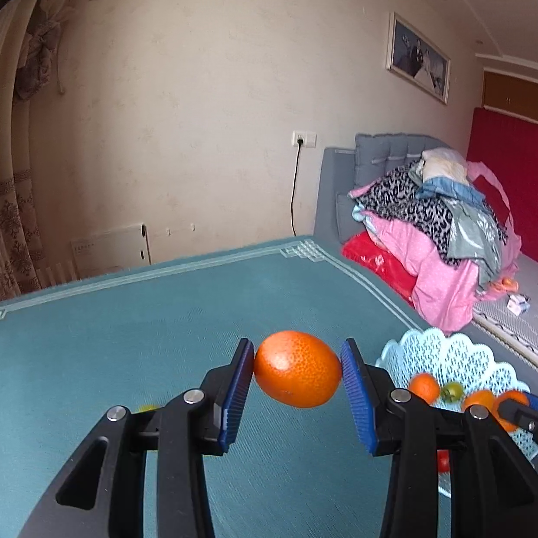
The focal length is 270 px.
Of the round orange tangerine and the teal-covered bench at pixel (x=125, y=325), the more distant from the viewpoint is the teal-covered bench.
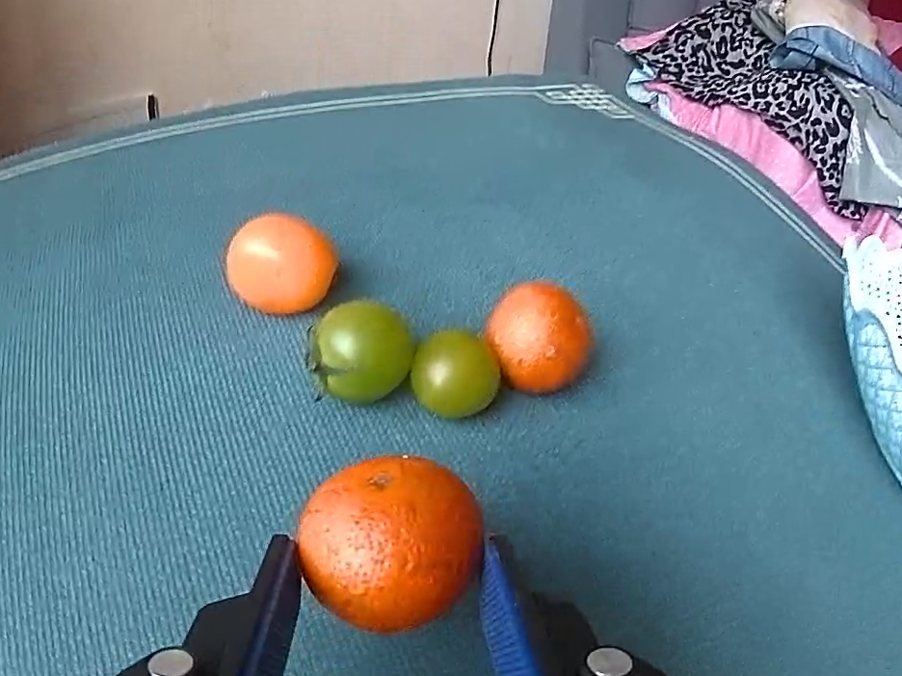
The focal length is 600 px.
Of the orange tomato and the orange mandarin, the more distant from the viewpoint is the orange tomato.
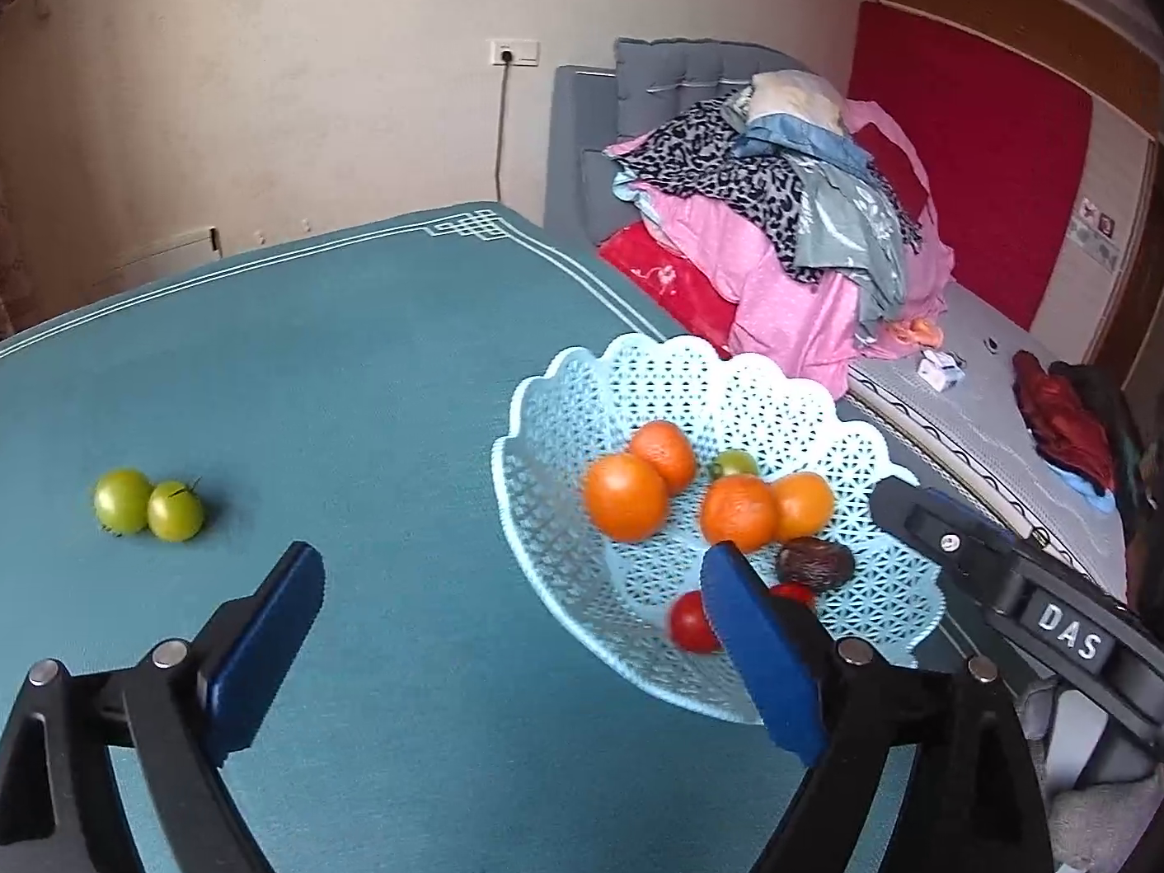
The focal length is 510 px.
Of the teal table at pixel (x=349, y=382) and the green tomatoes, the more distant from the viewpoint is the teal table.
